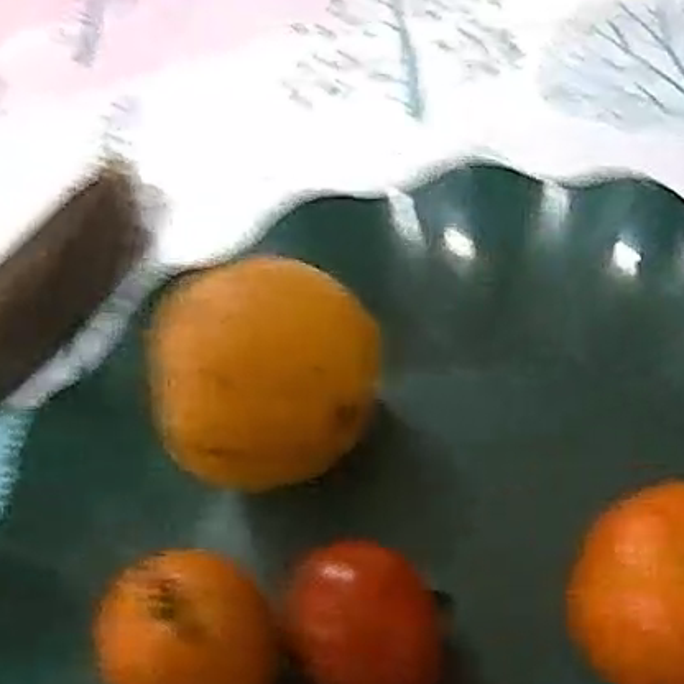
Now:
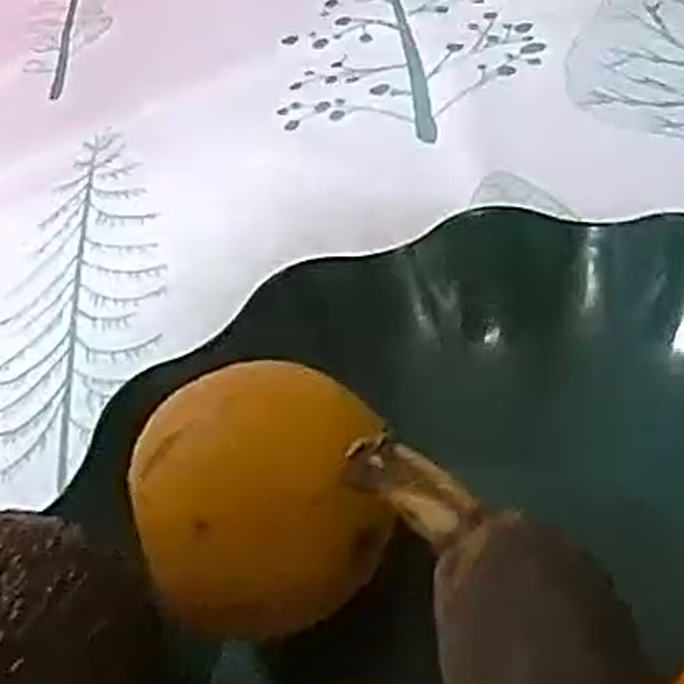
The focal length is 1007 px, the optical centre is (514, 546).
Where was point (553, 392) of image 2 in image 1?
[512, 310]
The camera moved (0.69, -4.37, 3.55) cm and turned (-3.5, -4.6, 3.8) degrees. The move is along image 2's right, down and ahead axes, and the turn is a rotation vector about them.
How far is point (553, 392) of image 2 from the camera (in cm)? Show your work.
In image 1: (512, 310)
Lens distortion: small
With the camera's turn undone = (512, 310) rotated by (3.5, 4.6, -3.8) degrees = (576, 241)
Parallax in y = 241 - 392 = -151 px
Pixels from centre = 241 - 546 = -305 px
Depth = (focal length * move down - pixels from centre * move ahead) / parallax = (1007 * (-4.37) - (-305) * 3.55) / (-151) = (-4400.59 - (-1082.75)) / (-151) = -3317.84 / (-151) = 22.0 cm
